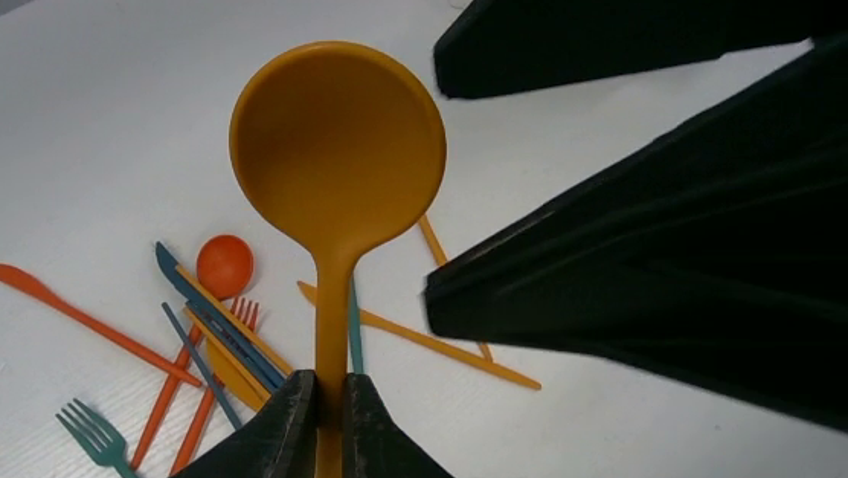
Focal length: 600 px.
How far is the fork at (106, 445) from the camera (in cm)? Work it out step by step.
Physical span ≈ 2.5 cm
Opposite edges: (92, 460), (120, 432)
Span in pixels = √((120 − 92)² + (460 − 432)²) = 40 px
Depth = focal length × physical span ÷ span in pixels = 600 × 2.5 ÷ 40 = 37.5 cm
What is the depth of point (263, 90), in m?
0.10
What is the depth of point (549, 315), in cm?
9.2
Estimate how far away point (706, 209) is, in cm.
6.9
